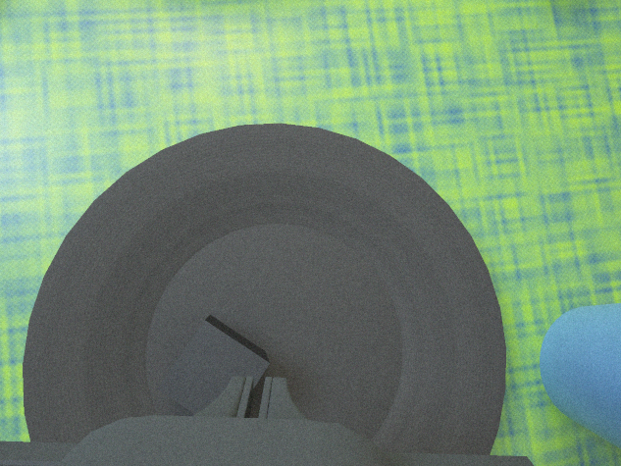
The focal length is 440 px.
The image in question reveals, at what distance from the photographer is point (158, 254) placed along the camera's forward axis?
0.192 m

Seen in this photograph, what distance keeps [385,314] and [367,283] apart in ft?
0.055

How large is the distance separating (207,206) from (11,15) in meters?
0.129

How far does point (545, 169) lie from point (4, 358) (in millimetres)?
273

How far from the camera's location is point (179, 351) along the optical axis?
0.193 m

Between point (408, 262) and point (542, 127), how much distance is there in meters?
0.109

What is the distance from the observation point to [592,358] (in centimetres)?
18.7

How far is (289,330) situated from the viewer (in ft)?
0.661

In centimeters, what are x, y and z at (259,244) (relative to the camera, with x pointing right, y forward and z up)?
(-2.4, 20.4, -0.5)

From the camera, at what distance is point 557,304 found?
0.228m

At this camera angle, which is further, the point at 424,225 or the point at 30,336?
the point at 424,225

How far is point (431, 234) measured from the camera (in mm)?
207

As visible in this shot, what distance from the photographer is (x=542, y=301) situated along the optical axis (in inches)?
8.93

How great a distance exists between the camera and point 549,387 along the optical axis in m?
0.216

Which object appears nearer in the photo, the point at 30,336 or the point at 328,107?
the point at 30,336

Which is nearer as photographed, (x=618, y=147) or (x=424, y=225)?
(x=424, y=225)

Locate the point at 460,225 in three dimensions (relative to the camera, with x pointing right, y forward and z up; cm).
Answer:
(6.9, 20.6, 0.4)
